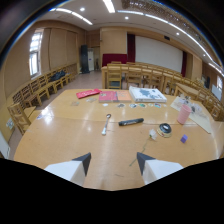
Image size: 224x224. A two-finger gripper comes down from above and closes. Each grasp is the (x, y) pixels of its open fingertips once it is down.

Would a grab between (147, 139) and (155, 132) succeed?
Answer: Yes

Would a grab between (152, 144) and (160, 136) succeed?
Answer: No

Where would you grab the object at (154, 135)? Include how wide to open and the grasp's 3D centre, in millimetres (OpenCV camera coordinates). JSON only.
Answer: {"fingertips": [[146, 130], [157, 142]], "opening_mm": 81, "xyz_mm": [179, 108, 355]}

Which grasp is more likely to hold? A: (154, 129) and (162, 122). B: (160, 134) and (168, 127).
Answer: B

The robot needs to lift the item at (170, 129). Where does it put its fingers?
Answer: [[157, 127], [172, 133]]

